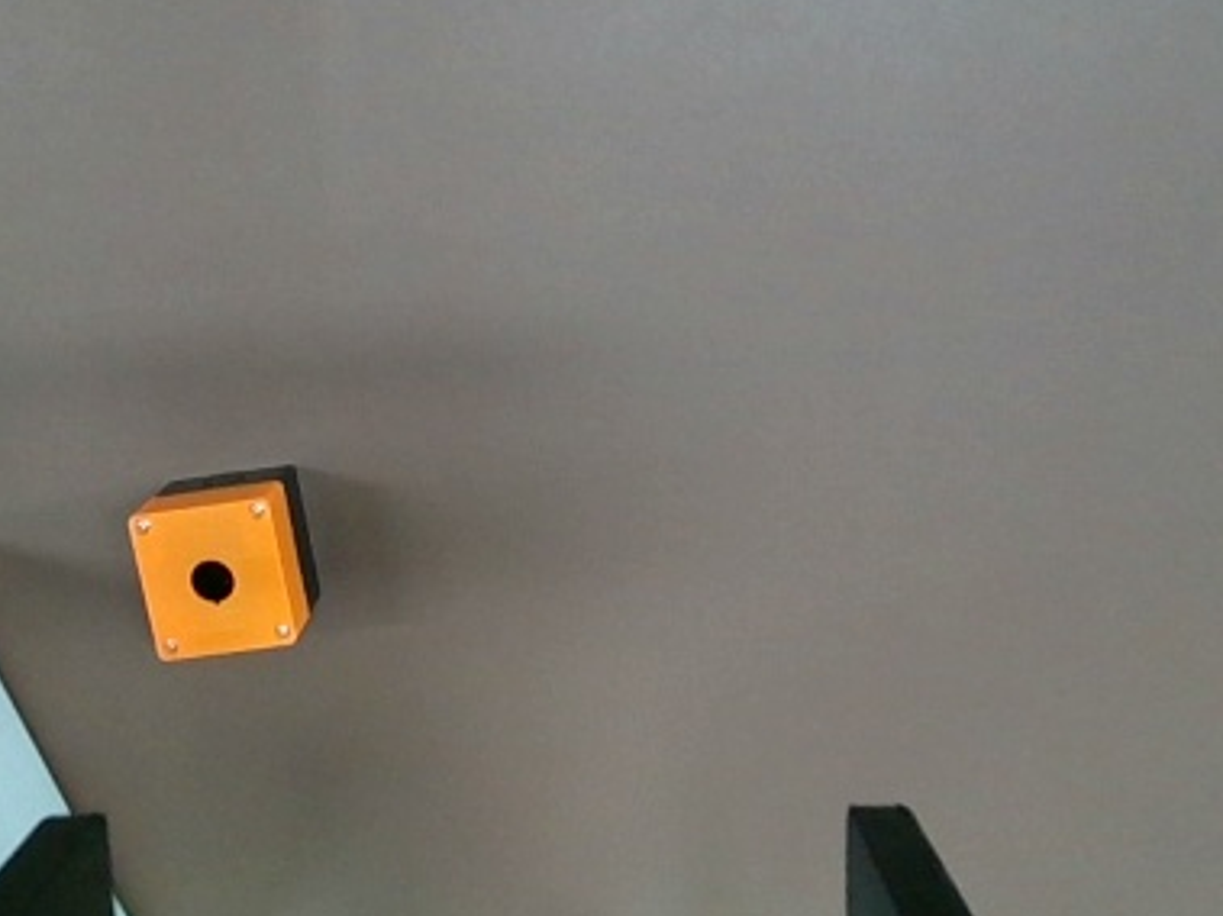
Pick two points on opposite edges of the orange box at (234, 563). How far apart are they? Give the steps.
Physical span: about 8.6 cm
Edge pixels: (141, 579), (312, 550)
Apparent span = sqrt((312 - 141)^2 + (579 - 550)^2) = 173 px
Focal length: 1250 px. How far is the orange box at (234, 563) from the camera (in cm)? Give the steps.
Depth = focal length * physical span / apparent span = 1250 * 8.6 / 173 = 62.1 cm
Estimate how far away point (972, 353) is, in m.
0.65
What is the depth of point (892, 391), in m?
0.65
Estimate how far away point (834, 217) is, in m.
0.64
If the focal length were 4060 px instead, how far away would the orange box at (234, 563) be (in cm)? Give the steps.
Depth = focal length * physical span / apparent span = 4060 * 8.6 / 173 = 201.8 cm
